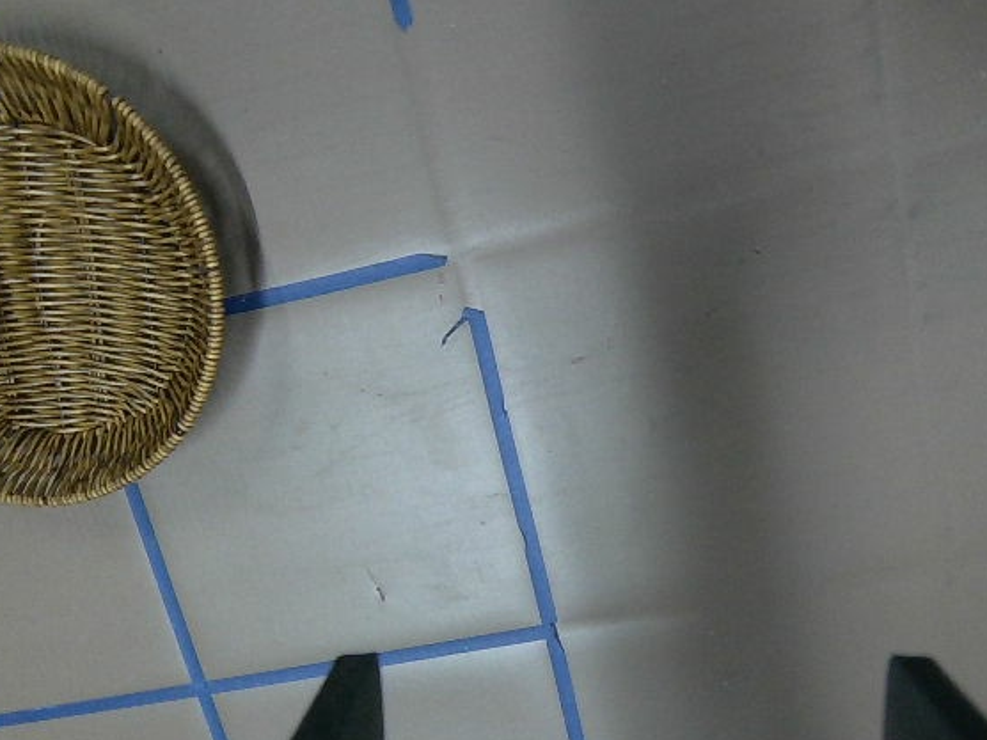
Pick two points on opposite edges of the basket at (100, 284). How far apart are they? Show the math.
Physical span ≈ 22.2 cm
Edges: (99, 86), (99, 495)
Span in pixels = 495 - 86 = 409 px
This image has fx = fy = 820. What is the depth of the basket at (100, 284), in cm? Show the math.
Distance = focal length * physical span / span in pixels = 820 * 22.2 / 409 = 44.5 cm
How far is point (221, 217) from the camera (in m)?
0.466
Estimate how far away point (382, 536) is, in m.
0.506
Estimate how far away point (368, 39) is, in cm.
43.8
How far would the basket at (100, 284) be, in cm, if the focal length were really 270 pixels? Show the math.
Distance = focal length * physical span / span in pixels = 270 * 22.2 / 409 = 14.7 cm
